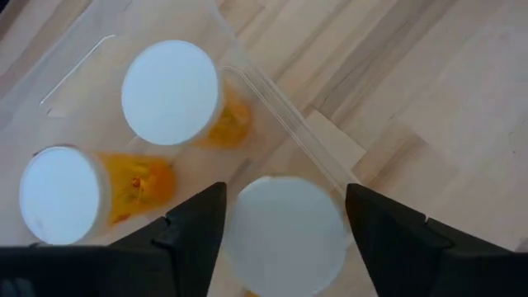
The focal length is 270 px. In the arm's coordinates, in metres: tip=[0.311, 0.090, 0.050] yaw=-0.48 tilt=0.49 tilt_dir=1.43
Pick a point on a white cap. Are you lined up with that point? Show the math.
White cap: at (239, 238)
Going straight down, the gripper lands at: (290, 197)
Error right in the image ≈ -0.015 m
Error up in the image ≈ -0.012 m
Image right, in the arm's axes = (cos(yaw), sin(yaw)) = (cos(-0.48), sin(-0.48)) = (0.887, -0.462)
Image up, in the arm's axes = (-sin(yaw), cos(yaw)) = (0.462, 0.887)
Move = error right × image right + error up × image up = -0.015 × (0.887, -0.462) + (-0.012) × (0.462, 0.887) = (-0.019, -0.004) m
Goal = tip + move = (0.311, 0.090) + (-0.019, -0.004) = (0.292, 0.086) m
Length of the move = √((-0.019)² + (-0.004)²) = 0.019 m
Lined up (within 0.02 m)? 0.019 < 0.02, so yes
